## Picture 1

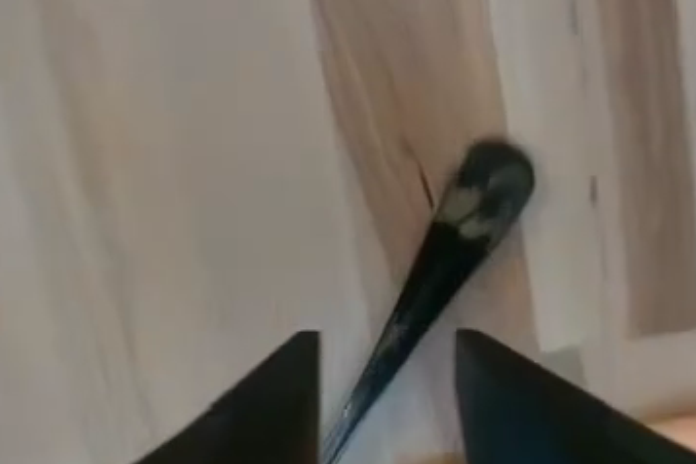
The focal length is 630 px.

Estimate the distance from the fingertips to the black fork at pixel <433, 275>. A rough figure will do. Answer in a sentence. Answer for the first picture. Distance is 0.06 m.
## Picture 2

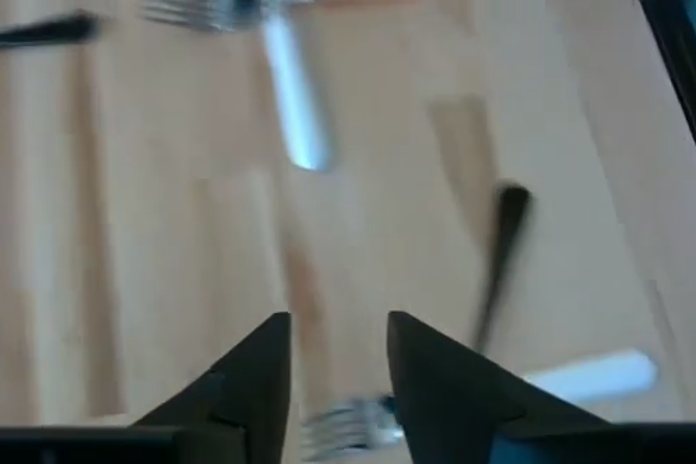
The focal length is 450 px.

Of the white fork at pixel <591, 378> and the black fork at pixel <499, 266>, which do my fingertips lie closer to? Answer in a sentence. The answer is the black fork.
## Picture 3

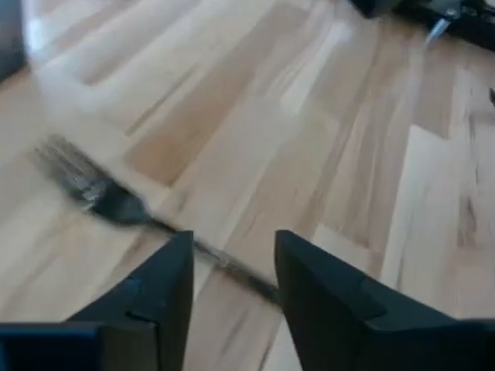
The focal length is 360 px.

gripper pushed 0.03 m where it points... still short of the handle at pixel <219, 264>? yes
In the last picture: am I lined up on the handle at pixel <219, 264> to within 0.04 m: no
